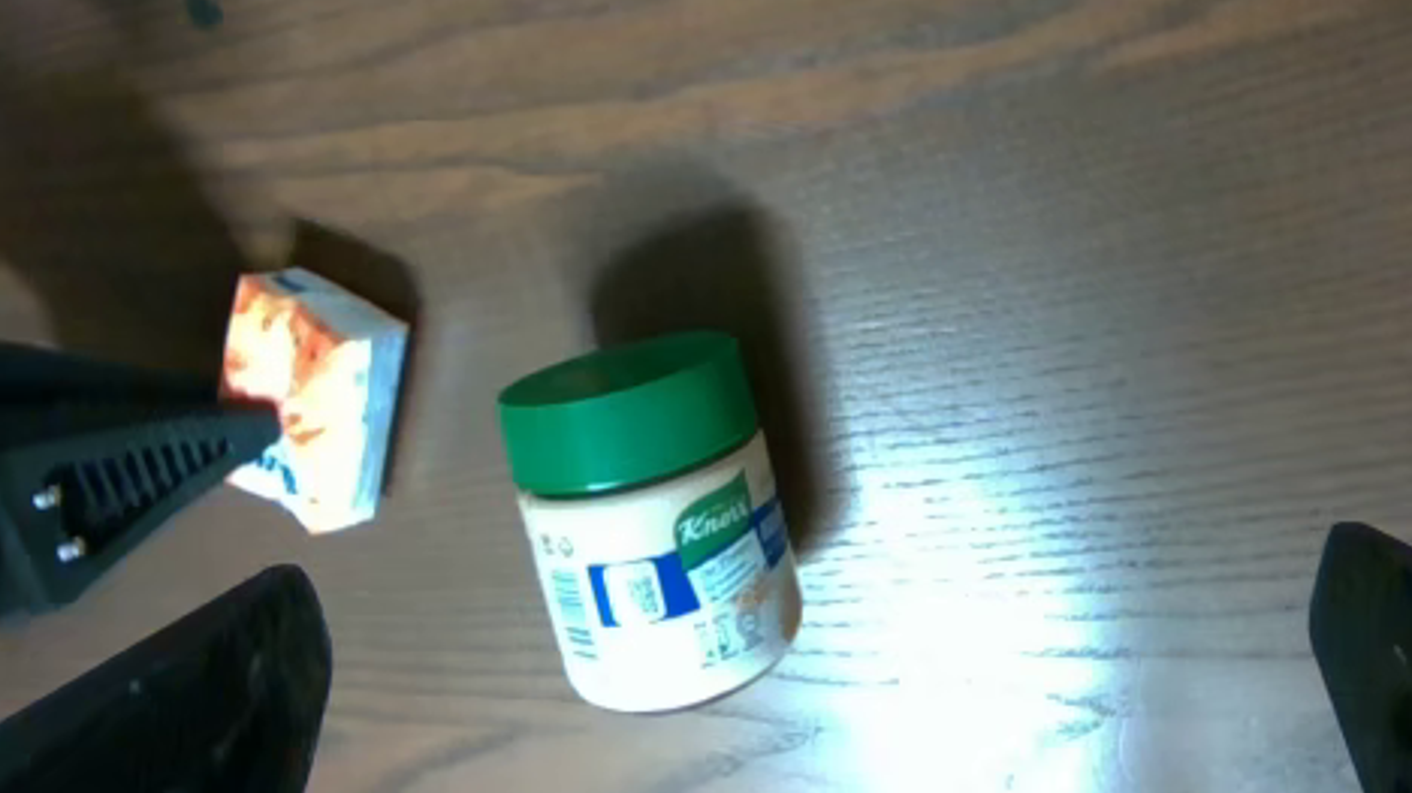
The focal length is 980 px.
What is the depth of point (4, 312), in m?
0.367
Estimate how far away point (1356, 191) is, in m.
0.232
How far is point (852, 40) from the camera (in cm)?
25.8
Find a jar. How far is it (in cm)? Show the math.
Location: (632, 432)
Edge pixels: (535, 555), (772, 496)
Span in pixels = √((772 - 535)² + (555 - 496)²) = 244 px
True span ≈ 6.0 cm
Depth = focal length · true span / span in pixels = 980 · 6.0 / 244 = 24.1 cm
